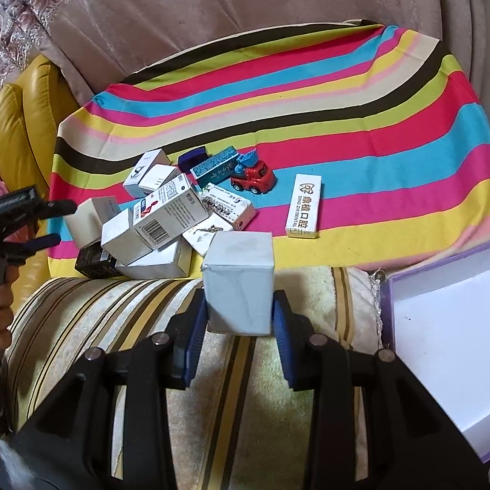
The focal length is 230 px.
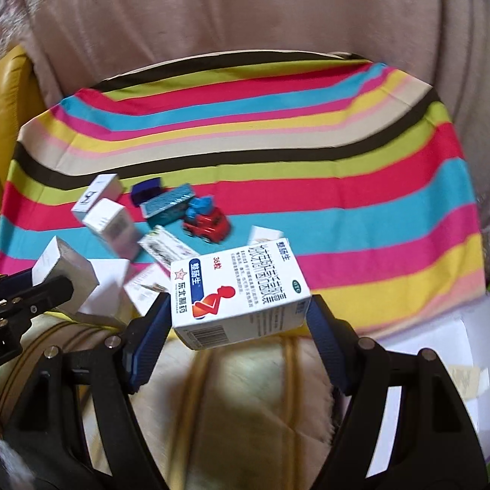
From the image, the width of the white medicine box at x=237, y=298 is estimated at 6.5 centimetres.
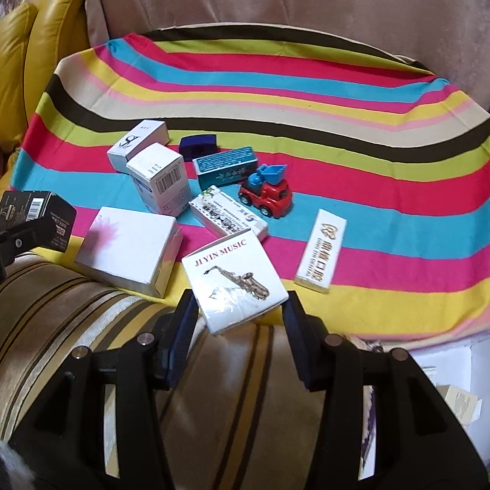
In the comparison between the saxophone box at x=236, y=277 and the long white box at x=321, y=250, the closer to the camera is the saxophone box.
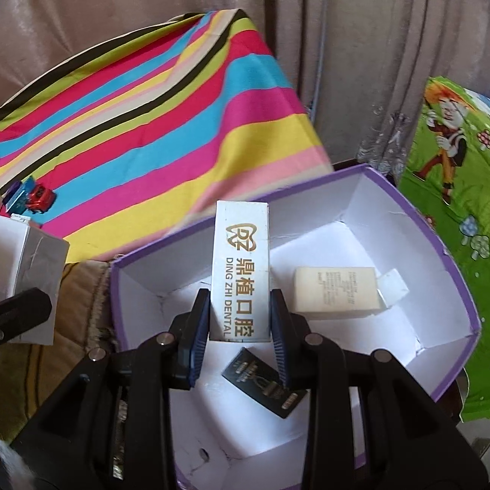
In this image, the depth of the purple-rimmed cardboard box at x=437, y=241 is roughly 17.8 centimetres.
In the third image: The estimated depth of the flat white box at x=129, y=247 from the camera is 18.0 centimetres.
